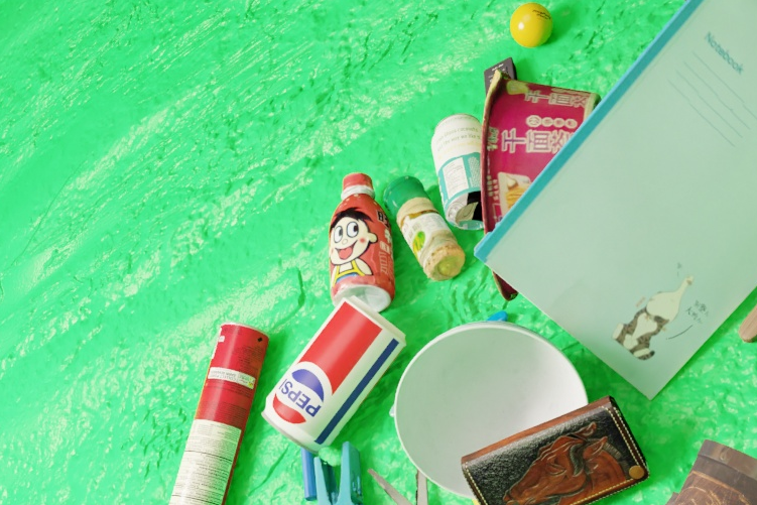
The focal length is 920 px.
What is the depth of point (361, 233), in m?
0.85
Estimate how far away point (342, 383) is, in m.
0.79
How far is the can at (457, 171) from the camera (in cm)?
84.0
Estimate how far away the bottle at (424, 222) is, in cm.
85.4
